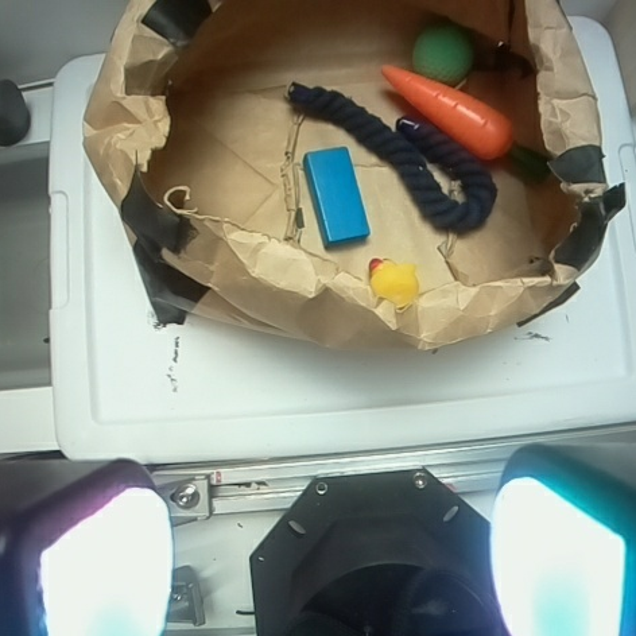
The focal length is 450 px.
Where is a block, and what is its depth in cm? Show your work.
Pixel: (336, 196)
Edges: (314, 202), (360, 189)
Span in pixels = sqrt((360 - 314)^2 + (202 - 189)^2) = 48 px
True span ≈ 3.2 cm
Depth = focal length * true span / span in pixels = 450 * 3.2 / 48 = 30.0 cm
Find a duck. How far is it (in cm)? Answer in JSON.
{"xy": [394, 280], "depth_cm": 27.6}
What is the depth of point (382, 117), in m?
0.302
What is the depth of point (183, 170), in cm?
29.9
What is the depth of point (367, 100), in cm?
30.3
